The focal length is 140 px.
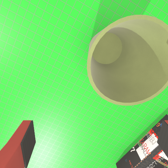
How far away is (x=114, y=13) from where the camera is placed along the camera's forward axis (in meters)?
0.207

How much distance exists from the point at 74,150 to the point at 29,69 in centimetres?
18.3

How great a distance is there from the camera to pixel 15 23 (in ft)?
0.666

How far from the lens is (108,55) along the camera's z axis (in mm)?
223

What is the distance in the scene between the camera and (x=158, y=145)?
0.820 feet

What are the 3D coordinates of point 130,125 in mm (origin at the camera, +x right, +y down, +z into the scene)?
(88, 79, 277)

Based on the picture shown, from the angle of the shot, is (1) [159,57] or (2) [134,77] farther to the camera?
(2) [134,77]

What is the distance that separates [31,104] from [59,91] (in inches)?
2.22

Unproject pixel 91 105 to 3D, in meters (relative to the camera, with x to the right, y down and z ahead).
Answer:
(0.012, 0.038, 0.257)

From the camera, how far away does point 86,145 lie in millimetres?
288

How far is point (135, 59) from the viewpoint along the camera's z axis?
0.595 ft

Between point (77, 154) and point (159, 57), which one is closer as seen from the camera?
point (159, 57)

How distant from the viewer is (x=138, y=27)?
137 mm

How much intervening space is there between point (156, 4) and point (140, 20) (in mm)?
127

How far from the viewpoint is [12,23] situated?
20.3 centimetres

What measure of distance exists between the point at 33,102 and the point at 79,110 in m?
0.083

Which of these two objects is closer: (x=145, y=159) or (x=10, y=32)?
(x=10, y=32)
